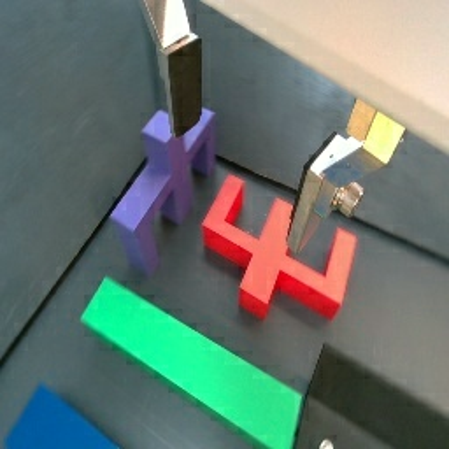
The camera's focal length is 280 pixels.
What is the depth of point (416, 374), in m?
0.26
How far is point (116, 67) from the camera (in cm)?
37.0
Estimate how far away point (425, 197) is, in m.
0.30
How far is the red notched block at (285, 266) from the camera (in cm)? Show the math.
Actual size ≈ 15.5 cm
Endpoints: (201, 225), (343, 294)
Size in pixels = √((343 − 201)² + (294 − 225)²) = 158 px
Depth = focal length × actual size / size in pixels = 280 × 15.5 / 158 = 27.5 cm
